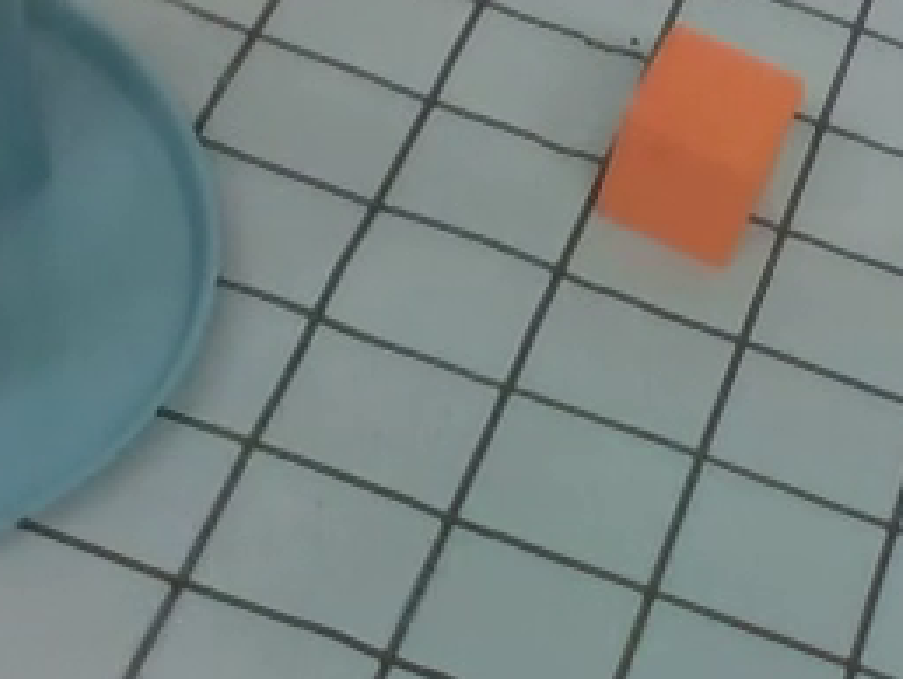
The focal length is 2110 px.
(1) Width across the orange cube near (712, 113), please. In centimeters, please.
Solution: Approximately 3.5 cm.
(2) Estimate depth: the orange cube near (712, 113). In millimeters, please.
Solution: Approximately 503 mm.
